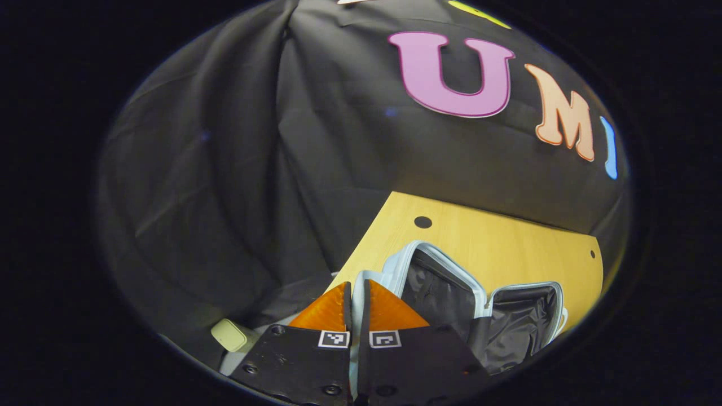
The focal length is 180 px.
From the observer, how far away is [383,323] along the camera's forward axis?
7.8 cm

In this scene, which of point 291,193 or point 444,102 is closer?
point 444,102

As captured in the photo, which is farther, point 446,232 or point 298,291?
point 298,291

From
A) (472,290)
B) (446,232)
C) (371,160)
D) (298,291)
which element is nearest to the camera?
(472,290)

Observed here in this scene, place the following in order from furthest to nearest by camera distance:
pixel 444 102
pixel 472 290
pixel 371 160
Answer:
pixel 371 160, pixel 444 102, pixel 472 290

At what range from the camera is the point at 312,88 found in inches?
17.18

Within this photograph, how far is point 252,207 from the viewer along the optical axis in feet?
1.73

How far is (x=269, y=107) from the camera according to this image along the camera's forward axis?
1.433 feet

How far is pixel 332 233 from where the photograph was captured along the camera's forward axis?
2.635 ft

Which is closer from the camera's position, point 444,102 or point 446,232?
point 444,102

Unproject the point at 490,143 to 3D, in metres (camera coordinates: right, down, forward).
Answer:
(0.339, -0.189, 0.354)

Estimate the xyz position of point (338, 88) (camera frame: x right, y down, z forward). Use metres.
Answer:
(-0.066, -0.392, 0.418)

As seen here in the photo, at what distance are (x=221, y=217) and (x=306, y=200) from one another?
0.34 meters

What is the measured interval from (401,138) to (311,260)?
0.69 metres

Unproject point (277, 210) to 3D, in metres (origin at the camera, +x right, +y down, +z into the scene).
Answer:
(-0.308, 0.012, 0.618)

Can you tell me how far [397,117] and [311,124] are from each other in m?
0.28

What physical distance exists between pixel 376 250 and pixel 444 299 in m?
0.21

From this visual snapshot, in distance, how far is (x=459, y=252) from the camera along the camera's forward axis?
0.39m

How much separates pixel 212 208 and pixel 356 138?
0.50m

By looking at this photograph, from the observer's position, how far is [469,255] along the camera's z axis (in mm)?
375

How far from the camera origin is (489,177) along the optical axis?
42.4 centimetres

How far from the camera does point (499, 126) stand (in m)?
0.31

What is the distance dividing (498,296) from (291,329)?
14.08 inches
